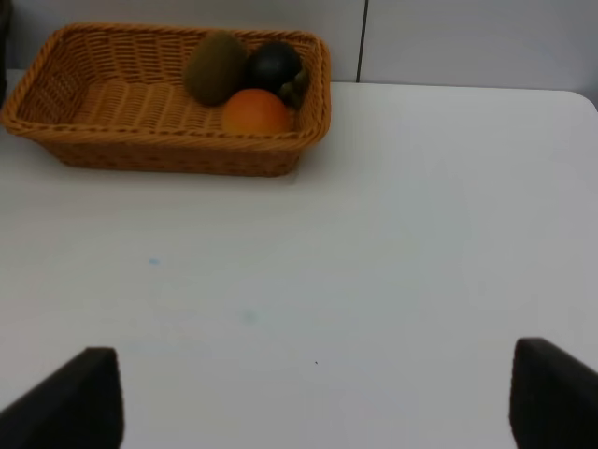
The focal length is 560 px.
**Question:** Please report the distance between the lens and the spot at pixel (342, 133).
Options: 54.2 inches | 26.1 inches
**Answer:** 26.1 inches

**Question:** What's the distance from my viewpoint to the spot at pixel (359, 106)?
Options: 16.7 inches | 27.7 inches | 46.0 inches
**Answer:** 27.7 inches

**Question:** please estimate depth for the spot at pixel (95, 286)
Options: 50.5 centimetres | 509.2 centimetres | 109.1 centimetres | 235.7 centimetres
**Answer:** 50.5 centimetres

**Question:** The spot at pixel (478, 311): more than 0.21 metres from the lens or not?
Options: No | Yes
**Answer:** Yes

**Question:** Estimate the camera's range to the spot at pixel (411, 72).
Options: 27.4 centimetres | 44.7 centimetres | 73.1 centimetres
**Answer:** 73.1 centimetres

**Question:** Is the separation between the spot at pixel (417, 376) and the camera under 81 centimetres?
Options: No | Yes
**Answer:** Yes

